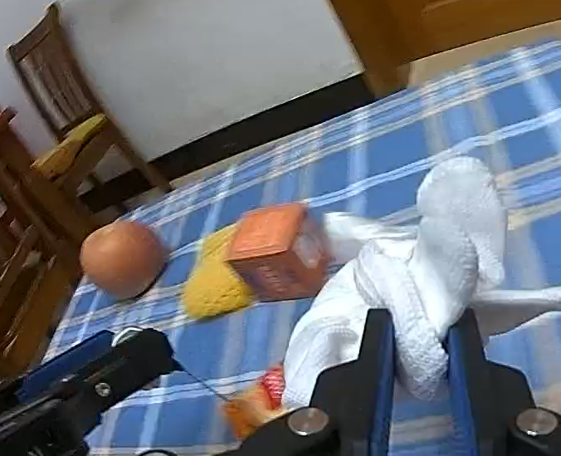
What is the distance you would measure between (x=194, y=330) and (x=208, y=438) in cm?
9.8

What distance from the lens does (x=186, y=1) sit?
1.618 m

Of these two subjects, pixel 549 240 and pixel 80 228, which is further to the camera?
pixel 80 228

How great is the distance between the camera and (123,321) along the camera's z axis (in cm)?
44.2

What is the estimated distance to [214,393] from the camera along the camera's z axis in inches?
12.25

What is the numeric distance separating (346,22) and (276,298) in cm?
140.1

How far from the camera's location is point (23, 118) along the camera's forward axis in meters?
2.162

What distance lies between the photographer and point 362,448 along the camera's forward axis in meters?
0.075

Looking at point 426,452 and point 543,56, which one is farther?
point 543,56

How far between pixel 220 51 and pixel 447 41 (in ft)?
2.681

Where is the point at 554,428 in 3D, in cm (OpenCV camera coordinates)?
(4.1, 3.2, 6.7)

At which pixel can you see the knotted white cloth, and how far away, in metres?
[457,233], 0.111 metres

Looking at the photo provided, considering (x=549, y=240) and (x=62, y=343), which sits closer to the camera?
(x=549, y=240)

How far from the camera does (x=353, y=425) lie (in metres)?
0.080

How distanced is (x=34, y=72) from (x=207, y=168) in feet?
2.853

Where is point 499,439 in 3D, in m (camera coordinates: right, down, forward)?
(0.032, 0.034, 0.069)

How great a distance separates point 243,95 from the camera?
1.841 meters

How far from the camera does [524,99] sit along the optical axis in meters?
0.334
